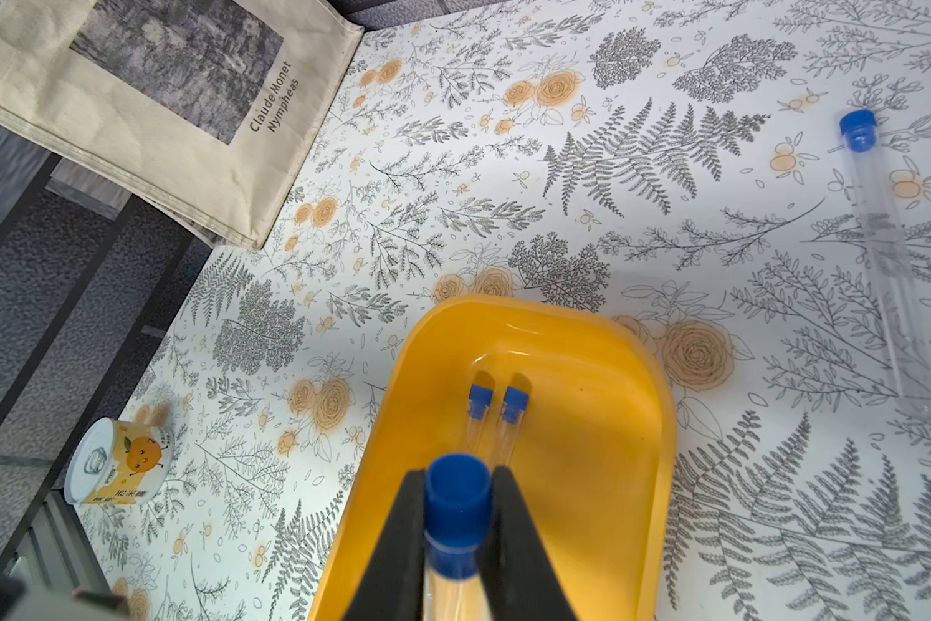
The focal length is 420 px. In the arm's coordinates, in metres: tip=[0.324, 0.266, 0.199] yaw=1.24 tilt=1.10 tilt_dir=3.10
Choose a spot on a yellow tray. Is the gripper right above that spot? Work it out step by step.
Yellow tray: at (591, 492)
Where the gripper would land: (621, 519)
Error right in the picture ≈ -0.015 m
Error up in the picture ≈ 0.012 m
Picture right, in the arm's axes = (cos(yaw), sin(yaw)) = (cos(1.24), sin(1.24)) = (0.325, 0.946)
Picture up, in the arm's axes = (-sin(yaw), cos(yaw)) = (-0.946, 0.325)
Move = error right * picture right + error up * picture up = -0.015 * (0.325, 0.946) + 0.012 * (-0.946, 0.325) = (-0.016, -0.010) m
Goal = tip + move = (0.324, 0.266) + (-0.016, -0.010) = (0.308, 0.256) m
Distance to move = sqrt((-0.016)^2 + (-0.010)^2) = 0.019 m
Lined up (within 0.02 m)? 0.019 < 0.02, so yes
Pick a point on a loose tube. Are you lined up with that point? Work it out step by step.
Loose tube: at (885, 239)
Where the gripper would land: (621, 519)
Error right in the picture ≈ 0.161 m
Error up in the picture ≈ 0.120 m
Picture right, in the arm's axes = (cos(yaw), sin(yaw)) = (cos(1.24), sin(1.24)) = (0.325, 0.946)
Picture up, in the arm's axes = (-sin(yaw), cos(yaw)) = (-0.946, 0.325)
Move = error right * picture right + error up * picture up = 0.161 * (0.325, 0.946) + 0.120 * (-0.946, 0.325) = (-0.061, 0.191) m
Goal = tip + move = (0.324, 0.266) + (-0.061, 0.191) = (0.263, 0.457) m
Distance to move = sqrt((-0.061)^2 + 0.191^2) = 0.201 m
Lined up (within 0.02 m)? 0.201 >= 0.02, so no
